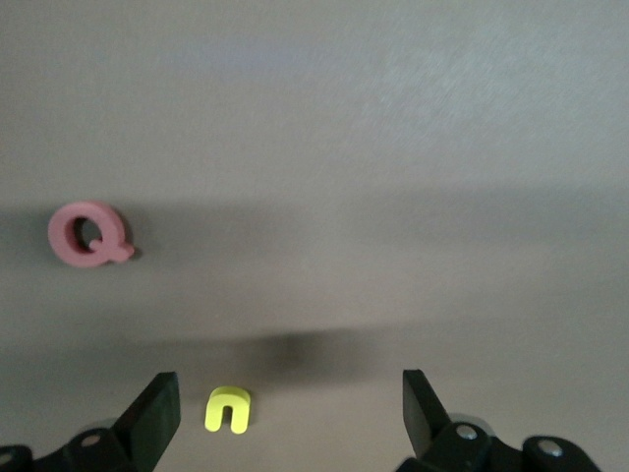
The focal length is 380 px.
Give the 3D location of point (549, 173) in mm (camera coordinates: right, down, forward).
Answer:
(124, -34, 201)

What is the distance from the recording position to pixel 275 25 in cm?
17.7

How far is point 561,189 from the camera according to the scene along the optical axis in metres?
0.203

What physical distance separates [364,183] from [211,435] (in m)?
0.168

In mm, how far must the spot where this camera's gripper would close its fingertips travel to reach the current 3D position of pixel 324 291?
55

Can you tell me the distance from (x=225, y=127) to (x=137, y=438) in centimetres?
13.5

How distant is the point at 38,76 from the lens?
174 mm

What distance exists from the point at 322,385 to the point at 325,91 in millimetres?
160

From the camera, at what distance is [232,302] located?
204 mm

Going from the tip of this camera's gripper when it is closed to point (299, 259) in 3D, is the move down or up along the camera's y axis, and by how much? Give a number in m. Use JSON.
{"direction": "up", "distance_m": 0.048}

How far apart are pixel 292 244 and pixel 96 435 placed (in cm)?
11.8

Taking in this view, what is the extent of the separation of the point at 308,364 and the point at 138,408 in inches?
4.32

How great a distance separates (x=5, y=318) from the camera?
0.197m

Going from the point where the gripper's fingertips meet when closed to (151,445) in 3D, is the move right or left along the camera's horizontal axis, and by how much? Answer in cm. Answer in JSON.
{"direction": "left", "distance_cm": 4.4}

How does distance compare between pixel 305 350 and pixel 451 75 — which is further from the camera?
pixel 305 350

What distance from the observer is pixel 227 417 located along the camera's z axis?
8.56 inches

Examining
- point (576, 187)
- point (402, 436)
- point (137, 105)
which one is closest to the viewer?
point (137, 105)

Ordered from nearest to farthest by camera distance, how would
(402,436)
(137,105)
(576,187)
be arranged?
(137,105), (576,187), (402,436)

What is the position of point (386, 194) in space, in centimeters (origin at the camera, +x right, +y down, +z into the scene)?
(3.6, -2.2, 19.8)

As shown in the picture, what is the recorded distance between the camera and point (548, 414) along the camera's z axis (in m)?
0.234

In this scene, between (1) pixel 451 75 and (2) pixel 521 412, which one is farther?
(2) pixel 521 412

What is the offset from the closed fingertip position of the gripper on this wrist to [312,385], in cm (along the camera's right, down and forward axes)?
(0.8, 2.6, 5.4)

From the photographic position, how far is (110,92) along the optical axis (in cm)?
17.8

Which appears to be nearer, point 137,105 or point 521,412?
point 137,105

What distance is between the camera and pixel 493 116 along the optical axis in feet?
0.633

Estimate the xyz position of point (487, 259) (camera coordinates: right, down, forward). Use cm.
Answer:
(9.4, 1.2, 20.9)

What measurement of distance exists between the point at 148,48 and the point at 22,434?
21.9cm
